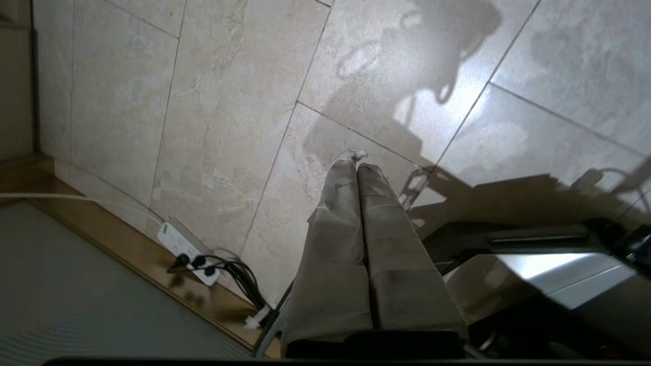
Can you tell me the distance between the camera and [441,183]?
0.71 m

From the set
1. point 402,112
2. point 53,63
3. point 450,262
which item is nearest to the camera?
point 450,262

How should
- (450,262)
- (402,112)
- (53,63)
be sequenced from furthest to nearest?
(53,63) > (402,112) > (450,262)

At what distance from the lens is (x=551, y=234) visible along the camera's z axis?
0.45 m

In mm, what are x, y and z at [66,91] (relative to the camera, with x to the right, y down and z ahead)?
(-794, -292, 1008)

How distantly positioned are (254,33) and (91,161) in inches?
29.62

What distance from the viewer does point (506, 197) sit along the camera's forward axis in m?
0.67

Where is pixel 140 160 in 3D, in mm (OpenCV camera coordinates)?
(-560, -78, 998)

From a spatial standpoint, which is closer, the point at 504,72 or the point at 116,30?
the point at 504,72

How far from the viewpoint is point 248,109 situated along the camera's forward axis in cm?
80.5

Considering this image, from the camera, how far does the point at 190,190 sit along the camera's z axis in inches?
38.27

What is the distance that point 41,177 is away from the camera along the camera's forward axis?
3.674 feet

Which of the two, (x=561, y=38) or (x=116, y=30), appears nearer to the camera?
(x=561, y=38)

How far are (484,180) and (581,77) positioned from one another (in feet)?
0.77

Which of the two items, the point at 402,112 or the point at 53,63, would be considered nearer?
the point at 402,112

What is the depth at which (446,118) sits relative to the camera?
65.9cm

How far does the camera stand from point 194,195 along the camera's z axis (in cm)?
97.2

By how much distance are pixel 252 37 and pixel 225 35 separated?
7.0 centimetres

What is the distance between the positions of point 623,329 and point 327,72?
2.122 ft

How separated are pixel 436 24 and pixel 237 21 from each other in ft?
1.38

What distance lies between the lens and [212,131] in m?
0.86

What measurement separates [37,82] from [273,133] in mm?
831

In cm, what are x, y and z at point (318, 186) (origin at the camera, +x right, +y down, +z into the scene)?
(-1.8, -0.1, 81.3)
